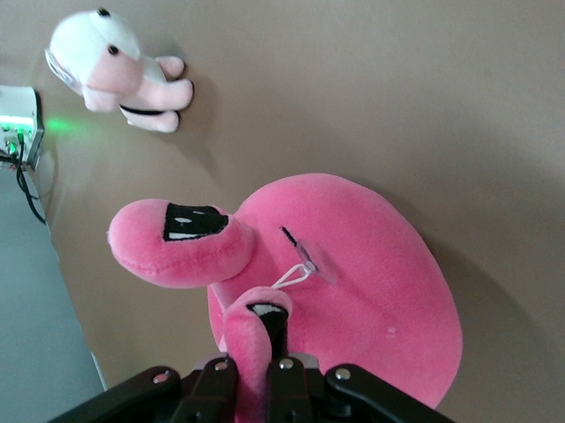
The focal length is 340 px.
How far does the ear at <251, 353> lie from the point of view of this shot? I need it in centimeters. ~11.9 centimeters
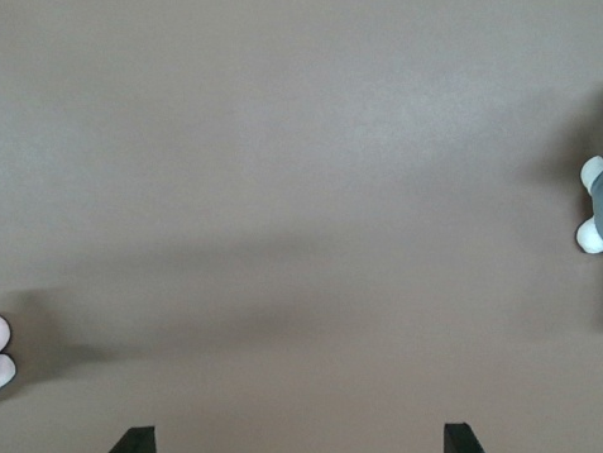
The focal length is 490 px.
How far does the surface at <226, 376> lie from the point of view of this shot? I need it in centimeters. ~61.6 centimeters
